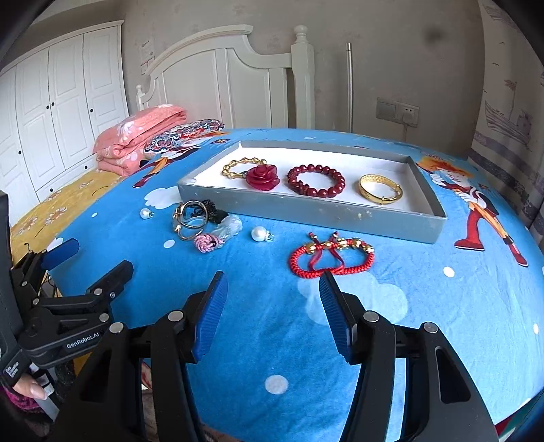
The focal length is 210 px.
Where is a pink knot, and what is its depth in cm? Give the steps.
Pixel: (206, 243)
Edges: (196, 248), (216, 236)
Size in the image = √((216 - 196)² + (248 - 236)²) = 23 px
Actual size ≈ 2.0 cm
Depth = focal length × actual size / size in the image = 210 × 2.0 / 23 = 18.3 cm
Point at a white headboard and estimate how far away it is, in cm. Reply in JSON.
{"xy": [238, 82], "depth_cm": 85.9}
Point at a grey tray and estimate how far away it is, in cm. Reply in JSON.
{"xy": [306, 213], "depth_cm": 19.6}
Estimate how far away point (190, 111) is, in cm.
111.8
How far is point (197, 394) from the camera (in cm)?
8.7
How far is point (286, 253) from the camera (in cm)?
17.7
